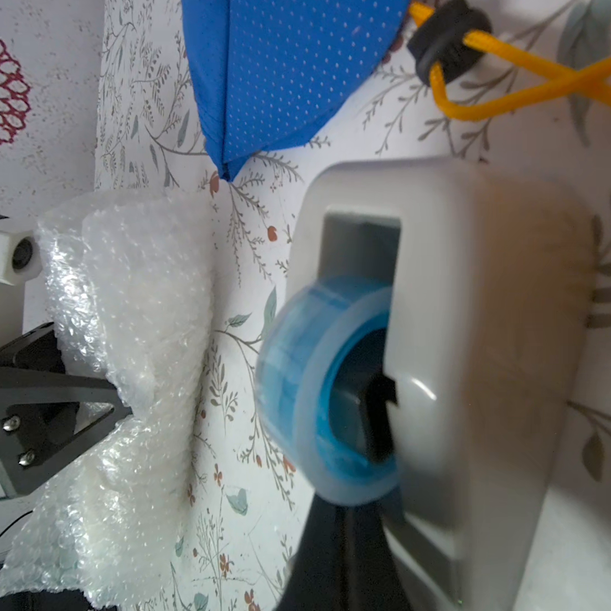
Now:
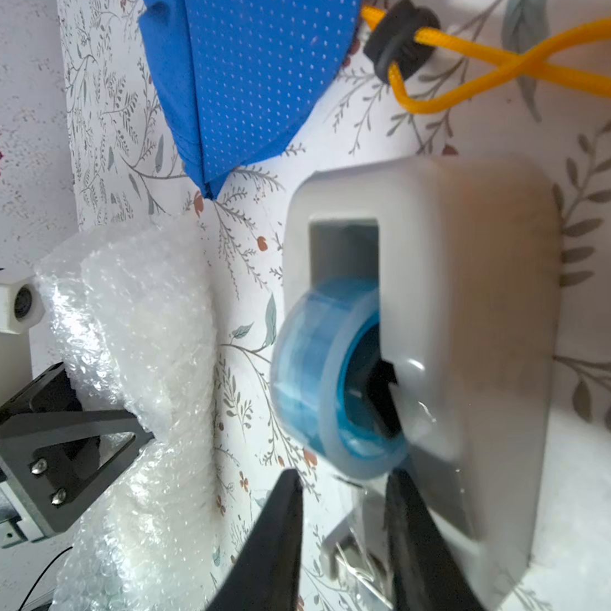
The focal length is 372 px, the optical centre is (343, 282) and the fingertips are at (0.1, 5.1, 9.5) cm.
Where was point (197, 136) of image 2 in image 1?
[222, 113]
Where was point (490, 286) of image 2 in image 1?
[514, 313]
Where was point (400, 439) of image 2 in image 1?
[389, 465]
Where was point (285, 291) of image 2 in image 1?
[288, 284]
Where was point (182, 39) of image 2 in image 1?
[221, 11]
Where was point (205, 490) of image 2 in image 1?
[177, 476]
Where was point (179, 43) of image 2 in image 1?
[217, 14]
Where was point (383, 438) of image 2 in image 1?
[368, 461]
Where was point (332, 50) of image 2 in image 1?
[373, 43]
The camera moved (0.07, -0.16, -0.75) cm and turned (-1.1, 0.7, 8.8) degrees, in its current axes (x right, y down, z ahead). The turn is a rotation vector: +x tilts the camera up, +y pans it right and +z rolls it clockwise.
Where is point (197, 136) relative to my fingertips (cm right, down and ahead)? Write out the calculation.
Match in image 1: (222, 113)
Lens distortion: small, but non-square pixels can throw off triangulation
Depth by eye: about 18.2 cm
Right of the camera: about -7.2 cm
Down from the camera: about -6.6 cm
Offset = (right, down, depth) - fingertips = (-7.2, -6.6, 18.2) - (0.1, 5.1, 9.5) = (-7.3, -11.7, 8.7) cm
Would the fingertips close on that exact spot? no
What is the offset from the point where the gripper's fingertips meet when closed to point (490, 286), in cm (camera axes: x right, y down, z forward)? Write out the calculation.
Match in image 1: (514, 313)
Lens distortion: small
Corrected for the turn = (514, 313) rotated by (1.1, -0.7, -8.8) degrees = (511, 280)
Parallax in x = 511 - 490 = 21 px
Pixels from centre = 511 - 343 = 168 px
Depth = (focal length * move right - pixels from centre * move ahead) / parallax = (372 * 0.07 - 168 * (-0.75)) / 21 = (26.04 - (-126)) / 21 = 152.04 / 21 = 7.2 cm
Right of the camera = (x - centre x) * depth / focal length = (490 - 343) * 7.2 / 372 = 2.8 cm
Down from the camera = (y - centre y) * depth / focal length = (286 - 282) * 7.2 / 372 = 0.1 cm
Offset = (right, down, depth) - fingertips = (2.8, 0.1, 7.2) - (0.1, 5.1, 9.5) = (2.7, -5.0, -2.3) cm
Would the fingertips close on that exact spot? no
